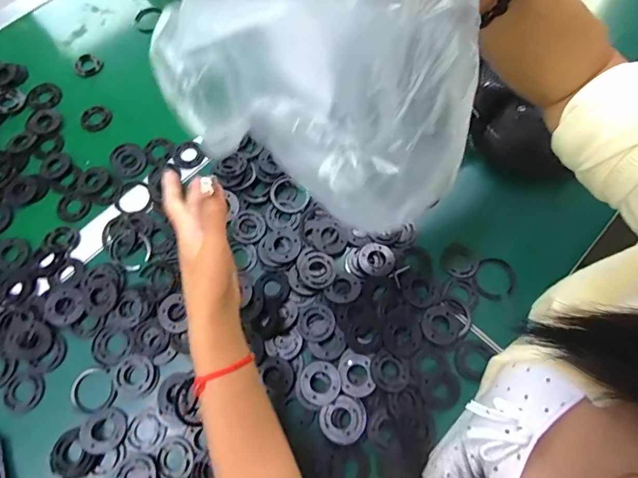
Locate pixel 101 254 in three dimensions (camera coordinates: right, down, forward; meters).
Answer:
(-0.274, 0.020, 0.500)

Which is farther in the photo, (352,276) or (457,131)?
(352,276)

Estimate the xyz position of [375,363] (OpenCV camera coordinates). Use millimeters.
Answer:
(62, 137, 437)

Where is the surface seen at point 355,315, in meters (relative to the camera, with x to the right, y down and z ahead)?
(0.043, 0.088, 0.458)

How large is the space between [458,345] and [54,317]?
0.471 metres

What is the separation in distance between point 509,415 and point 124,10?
31.33 inches

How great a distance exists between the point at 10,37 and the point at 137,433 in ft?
2.165

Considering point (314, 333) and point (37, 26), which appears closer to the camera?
point (314, 333)

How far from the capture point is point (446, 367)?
44.5 cm

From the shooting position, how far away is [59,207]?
53.1 cm

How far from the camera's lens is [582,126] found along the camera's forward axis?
328mm

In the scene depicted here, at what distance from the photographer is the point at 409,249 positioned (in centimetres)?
49.9

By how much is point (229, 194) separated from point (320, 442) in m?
0.317

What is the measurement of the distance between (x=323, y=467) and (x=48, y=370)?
1.086ft

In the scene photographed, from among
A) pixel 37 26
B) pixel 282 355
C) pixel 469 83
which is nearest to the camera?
pixel 469 83

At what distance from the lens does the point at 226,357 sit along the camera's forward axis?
0.342 metres

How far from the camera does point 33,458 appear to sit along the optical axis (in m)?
0.435

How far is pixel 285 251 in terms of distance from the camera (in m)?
0.491

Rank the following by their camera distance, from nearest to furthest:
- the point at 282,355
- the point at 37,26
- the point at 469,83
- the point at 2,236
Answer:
the point at 469,83
the point at 282,355
the point at 2,236
the point at 37,26

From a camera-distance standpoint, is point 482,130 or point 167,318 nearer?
point 167,318

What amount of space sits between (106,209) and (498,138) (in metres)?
0.527

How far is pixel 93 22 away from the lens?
0.657 m

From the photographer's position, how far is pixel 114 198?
1.733 feet
